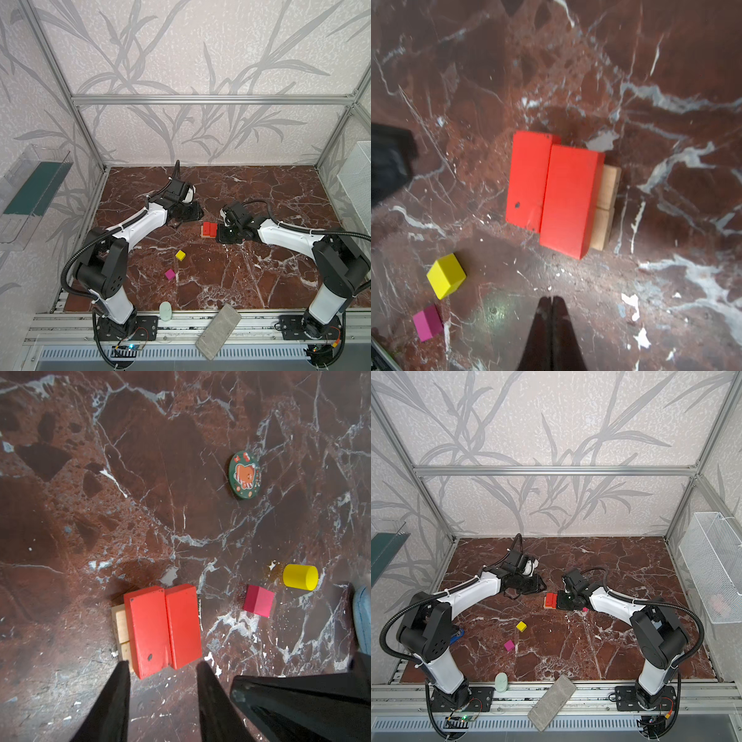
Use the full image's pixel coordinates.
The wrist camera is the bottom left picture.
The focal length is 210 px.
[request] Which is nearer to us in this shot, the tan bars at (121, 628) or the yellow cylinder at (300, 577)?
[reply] The tan bars is nearer.
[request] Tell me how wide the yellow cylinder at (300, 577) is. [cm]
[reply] 2.9 cm, roughly.
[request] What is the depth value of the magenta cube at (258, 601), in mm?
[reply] It's about 242 mm away.
